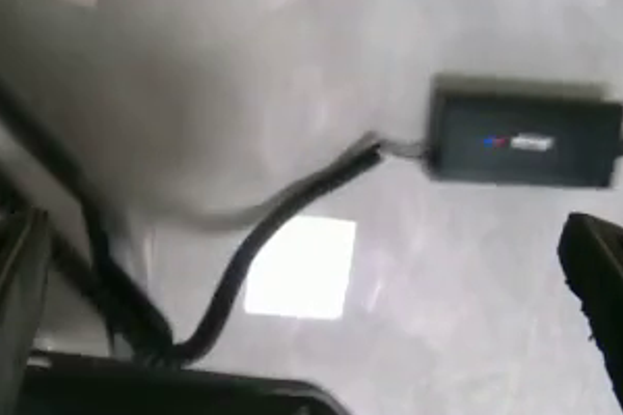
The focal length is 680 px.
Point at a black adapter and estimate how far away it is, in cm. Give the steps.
Position in the image: (509, 140)
Opposite edges: (427, 132), (620, 147)
Span in pixels = sqrt((620 - 427)**2 + (147 - 132)**2) = 194 px
True span ~ 22.4 cm
Distance = focal length * true span / span in pixels = 680 * 22.4 / 194 = 78.5 cm
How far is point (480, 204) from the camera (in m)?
0.81
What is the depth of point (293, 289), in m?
0.84
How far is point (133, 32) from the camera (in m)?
0.73
